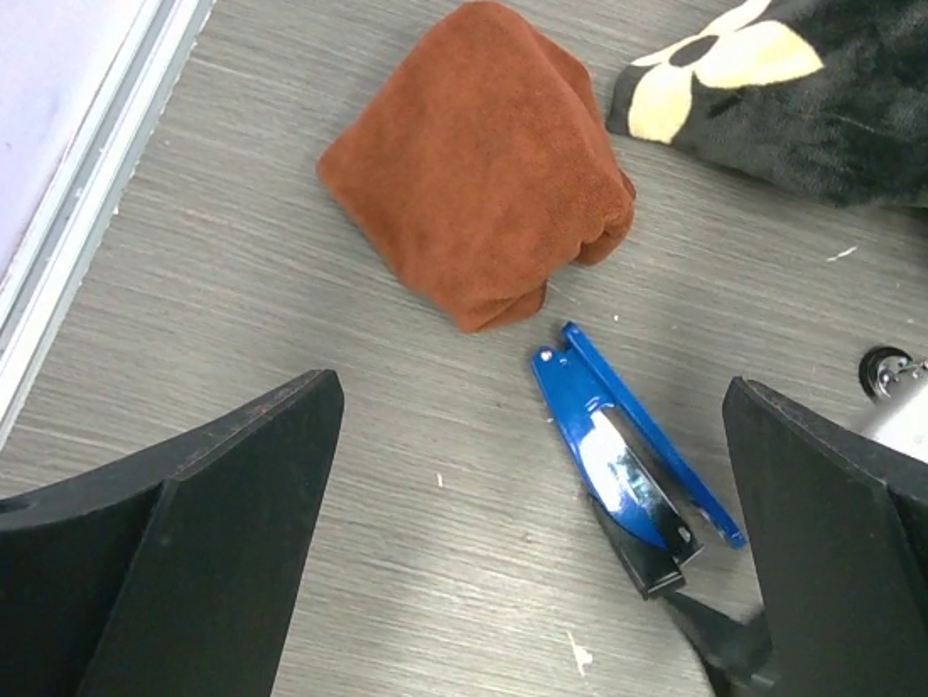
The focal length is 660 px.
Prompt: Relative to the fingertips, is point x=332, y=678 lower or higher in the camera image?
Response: lower

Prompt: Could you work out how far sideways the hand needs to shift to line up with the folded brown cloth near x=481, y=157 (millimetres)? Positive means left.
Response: +28

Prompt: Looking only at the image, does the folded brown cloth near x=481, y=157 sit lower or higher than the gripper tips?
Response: higher

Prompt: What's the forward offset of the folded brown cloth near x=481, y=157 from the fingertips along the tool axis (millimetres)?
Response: 193

